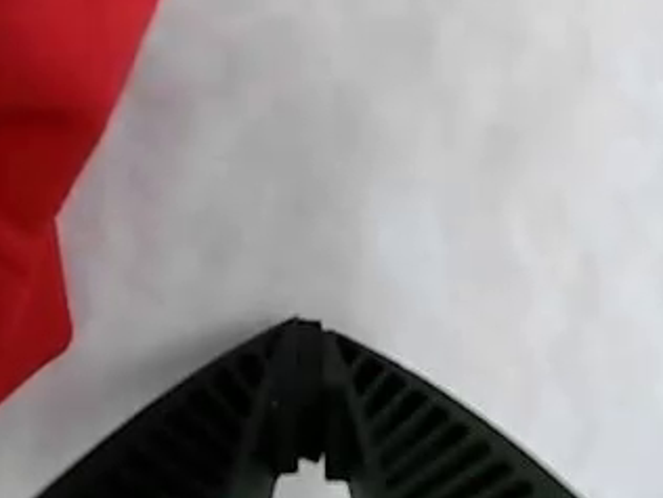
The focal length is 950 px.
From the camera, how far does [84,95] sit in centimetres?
9.7

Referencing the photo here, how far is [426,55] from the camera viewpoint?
0.397ft

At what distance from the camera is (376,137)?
0.12 m

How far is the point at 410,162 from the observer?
4.88 inches

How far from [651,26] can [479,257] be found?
0.04 m

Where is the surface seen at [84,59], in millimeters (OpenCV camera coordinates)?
(-24, -19, 95)

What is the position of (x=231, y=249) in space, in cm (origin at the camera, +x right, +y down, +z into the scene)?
(-1.3, 0.0, 12.7)

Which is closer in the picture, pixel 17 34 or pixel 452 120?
pixel 17 34

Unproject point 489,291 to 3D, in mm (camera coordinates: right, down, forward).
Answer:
(21, 6, 127)

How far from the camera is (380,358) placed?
120mm

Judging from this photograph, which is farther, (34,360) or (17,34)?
(34,360)

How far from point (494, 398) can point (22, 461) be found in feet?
0.21

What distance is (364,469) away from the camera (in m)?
0.10

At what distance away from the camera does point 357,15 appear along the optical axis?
0.12 meters

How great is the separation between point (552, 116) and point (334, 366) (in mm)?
43

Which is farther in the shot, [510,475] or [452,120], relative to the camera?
[452,120]

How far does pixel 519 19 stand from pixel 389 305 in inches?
1.62

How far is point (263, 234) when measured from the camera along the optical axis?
12.6 cm

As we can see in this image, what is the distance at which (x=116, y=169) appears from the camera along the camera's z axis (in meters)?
0.12

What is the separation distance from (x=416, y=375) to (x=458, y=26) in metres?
0.04
